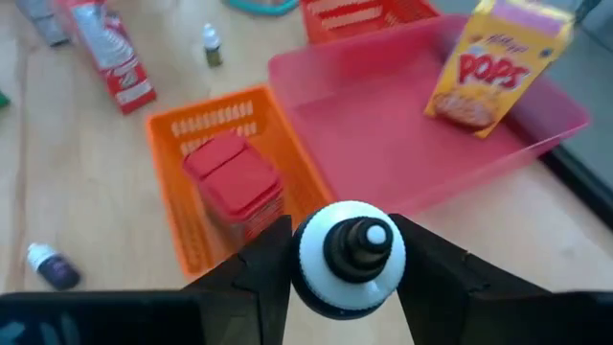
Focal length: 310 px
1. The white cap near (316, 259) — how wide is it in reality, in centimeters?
The white cap near (316, 259) has a width of 2.9 cm.
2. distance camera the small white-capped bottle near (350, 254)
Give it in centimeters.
The camera is separated from the small white-capped bottle near (350, 254) by 7.0 cm.
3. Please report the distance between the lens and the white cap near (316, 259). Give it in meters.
The white cap near (316, 259) lies at roughly 0.078 m from the camera.
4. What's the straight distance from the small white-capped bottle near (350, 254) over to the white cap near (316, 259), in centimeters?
The vector from the small white-capped bottle near (350, 254) to the white cap near (316, 259) has a length of 1.1 cm.
